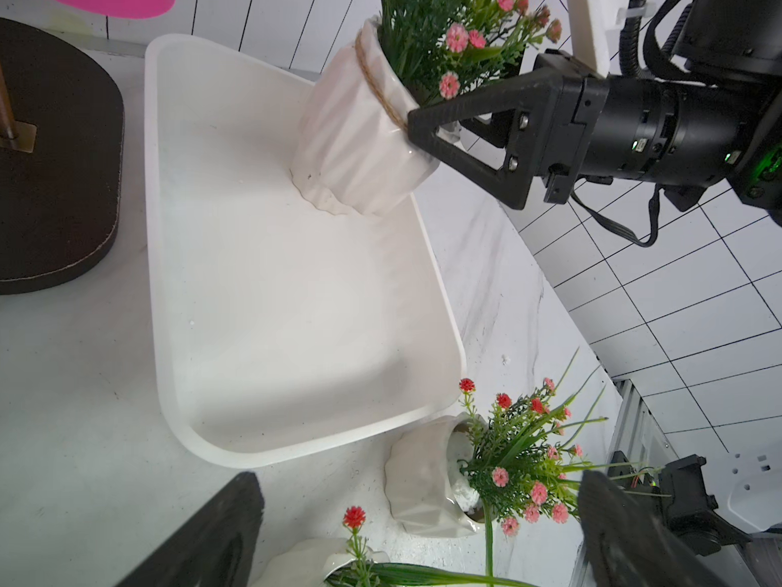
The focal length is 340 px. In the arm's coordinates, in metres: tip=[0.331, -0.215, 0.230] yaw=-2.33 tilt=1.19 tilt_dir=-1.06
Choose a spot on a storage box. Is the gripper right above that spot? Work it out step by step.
Storage box: at (157, 262)
Spot straight below the gripper: (231, 525)
Gap right in the picture ≈ -0.096 m
Gap up in the picture ≈ 0.121 m
Picture right, in the arm's axes = (cos(yaw), sin(yaw)) = (cos(-2.33), sin(-2.33)) = (-0.688, -0.725)
Picture up, in the arm's axes = (-sin(yaw), cos(yaw)) = (0.725, -0.688)
Move = gap right * picture right + gap up * picture up = -0.096 * (-0.688, -0.725) + 0.121 * (0.725, -0.688) = (0.154, -0.014) m
New position = tip + move = (0.331, -0.215) + (0.154, -0.014) = (0.485, -0.229) m
Length of the move = sqrt(0.154^2 + (-0.014)^2) = 0.155 m
Lined up (within 0.02 m)? 0.155 >= 0.02, so no
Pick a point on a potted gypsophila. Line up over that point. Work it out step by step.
Potted gypsophila: at (357, 142)
Spot straight below the gripper: (231, 525)
Gap right in the picture ≈ -0.019 m (measured parallel to the ground, though from here the point appears right of the landing spot)
Gap up in the picture ≈ 0.176 m
Picture right, in the arm's axes = (cos(yaw), sin(yaw)) = (cos(-2.33), sin(-2.33)) = (-0.688, -0.725)
Picture up, in the arm's axes = (-sin(yaw), cos(yaw)) = (0.725, -0.688)
Move = gap right * picture right + gap up * picture up = -0.019 * (-0.688, -0.725) + 0.176 * (0.725, -0.688) = (0.141, -0.107) m
New position = tip + move = (0.331, -0.215) + (0.141, -0.107) = (0.472, -0.322) m
Length of the move = sqrt(0.141^2 + (-0.107)^2) = 0.177 m
Lined up already (within 0.02 m)? 0.177 >= 0.02, so no
